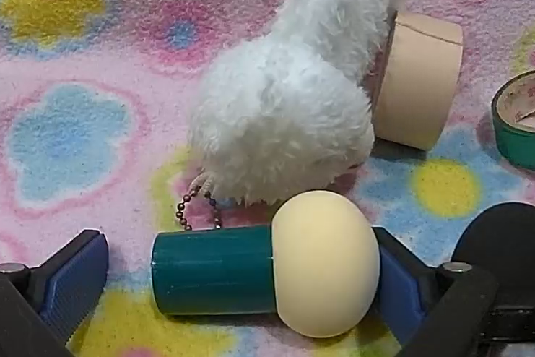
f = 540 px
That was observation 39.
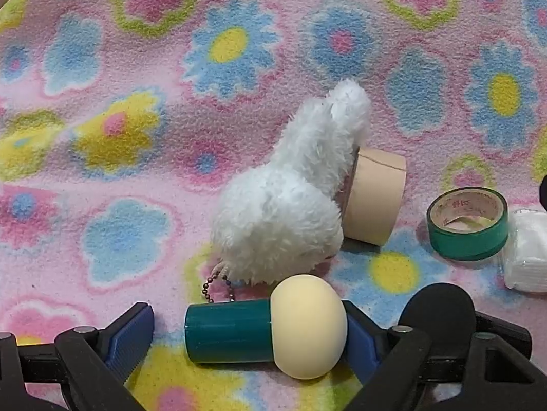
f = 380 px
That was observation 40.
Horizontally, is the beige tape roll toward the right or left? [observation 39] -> Right.
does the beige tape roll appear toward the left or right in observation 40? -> Right.
